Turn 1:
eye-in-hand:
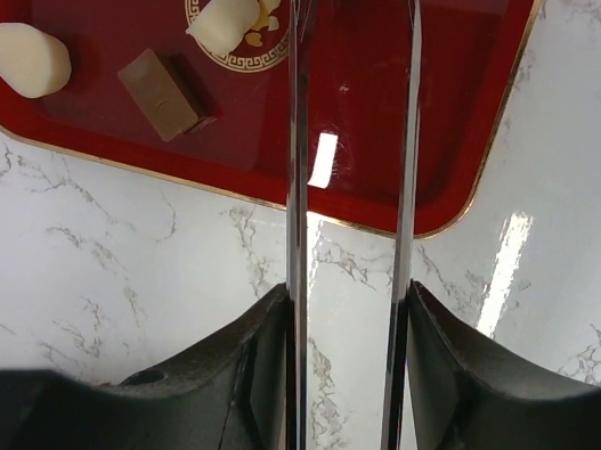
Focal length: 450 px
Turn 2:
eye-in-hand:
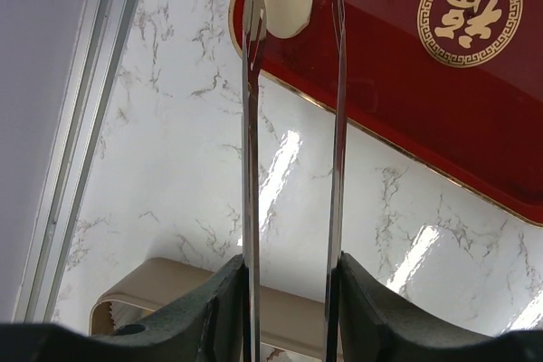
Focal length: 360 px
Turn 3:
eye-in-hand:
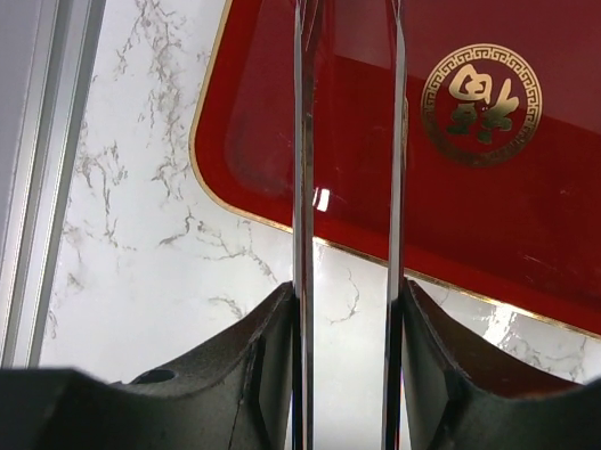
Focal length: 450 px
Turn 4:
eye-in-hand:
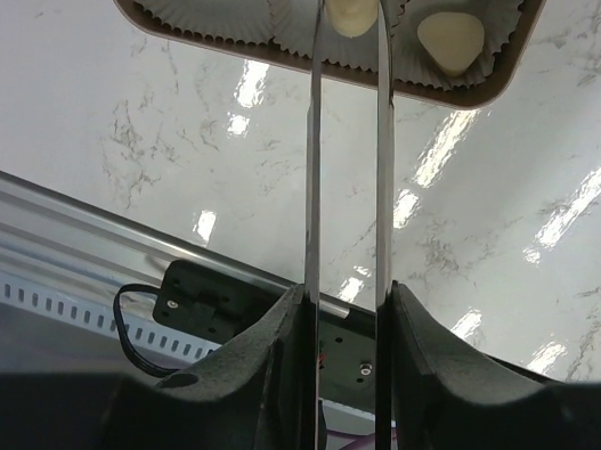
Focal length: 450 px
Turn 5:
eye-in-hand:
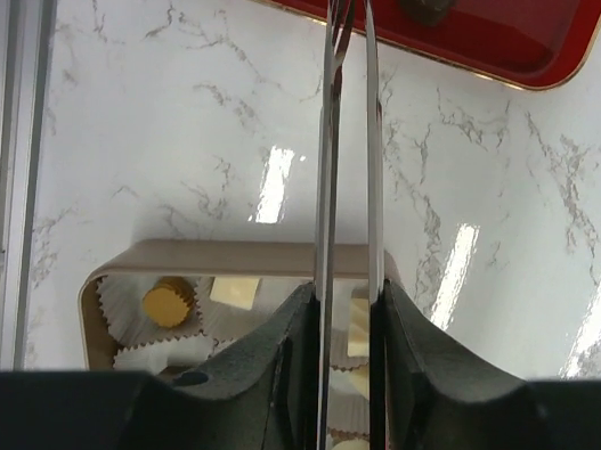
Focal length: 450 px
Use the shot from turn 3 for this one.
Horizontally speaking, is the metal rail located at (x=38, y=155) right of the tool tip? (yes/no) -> No.
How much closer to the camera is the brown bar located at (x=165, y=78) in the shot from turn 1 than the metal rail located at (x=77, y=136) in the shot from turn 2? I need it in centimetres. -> 6.9 cm.
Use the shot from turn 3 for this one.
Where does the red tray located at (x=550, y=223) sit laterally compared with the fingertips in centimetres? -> Right by 9.7 cm.
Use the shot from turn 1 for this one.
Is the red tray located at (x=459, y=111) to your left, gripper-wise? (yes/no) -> No.
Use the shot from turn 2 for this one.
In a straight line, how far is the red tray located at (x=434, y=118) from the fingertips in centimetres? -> About 13.4 cm.
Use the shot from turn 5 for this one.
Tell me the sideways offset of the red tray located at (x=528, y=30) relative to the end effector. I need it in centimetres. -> Right by 10.7 cm.
